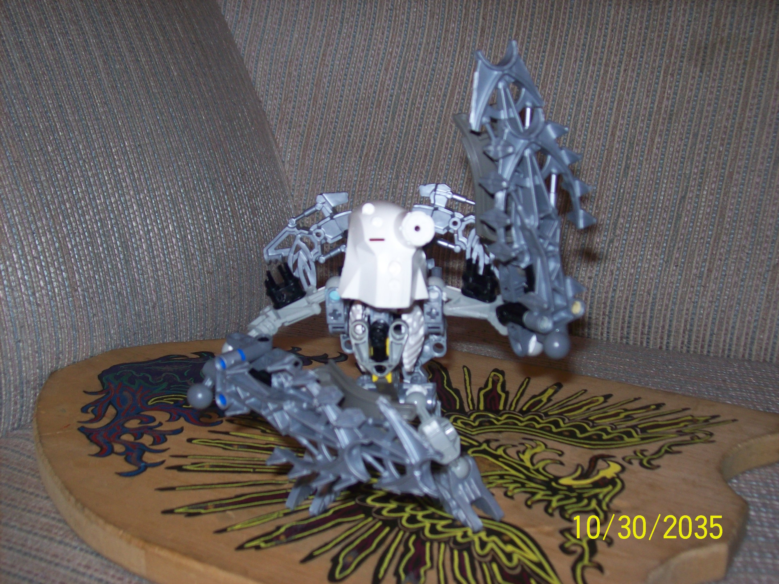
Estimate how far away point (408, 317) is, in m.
0.332
